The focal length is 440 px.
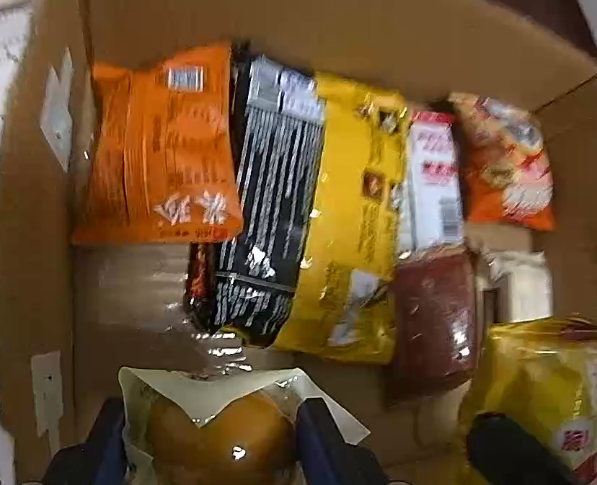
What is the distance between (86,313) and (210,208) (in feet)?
0.262

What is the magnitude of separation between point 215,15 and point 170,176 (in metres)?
0.085

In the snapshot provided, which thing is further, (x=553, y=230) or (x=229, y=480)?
(x=553, y=230)

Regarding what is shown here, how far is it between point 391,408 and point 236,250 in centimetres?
13.0

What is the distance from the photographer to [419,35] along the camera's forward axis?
22.0cm

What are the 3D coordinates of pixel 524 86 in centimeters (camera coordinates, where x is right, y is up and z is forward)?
(15.9, 10.8, 26.4)

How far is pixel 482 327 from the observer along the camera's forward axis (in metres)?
0.267

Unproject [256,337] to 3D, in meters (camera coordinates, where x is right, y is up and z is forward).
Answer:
(-0.019, -0.045, 0.205)

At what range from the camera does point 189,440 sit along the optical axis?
0.317 feet

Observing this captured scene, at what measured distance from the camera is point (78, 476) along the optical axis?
0.071 meters

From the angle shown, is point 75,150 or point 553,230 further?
point 553,230

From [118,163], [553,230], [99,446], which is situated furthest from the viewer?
[553,230]

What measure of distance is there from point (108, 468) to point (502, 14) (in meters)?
0.261

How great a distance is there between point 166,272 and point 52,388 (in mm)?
82

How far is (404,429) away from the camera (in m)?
0.240

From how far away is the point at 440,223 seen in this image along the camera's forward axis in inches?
10.39

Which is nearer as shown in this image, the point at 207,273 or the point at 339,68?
the point at 207,273

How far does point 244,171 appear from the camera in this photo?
199 mm

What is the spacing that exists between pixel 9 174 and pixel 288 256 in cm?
12.4

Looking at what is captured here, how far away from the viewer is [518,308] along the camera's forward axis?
0.828ft

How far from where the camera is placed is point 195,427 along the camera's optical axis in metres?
0.098

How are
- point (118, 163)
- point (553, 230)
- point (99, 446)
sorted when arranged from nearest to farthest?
point (99, 446) → point (118, 163) → point (553, 230)

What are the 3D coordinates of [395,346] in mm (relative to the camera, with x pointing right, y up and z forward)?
(54, -55, 234)
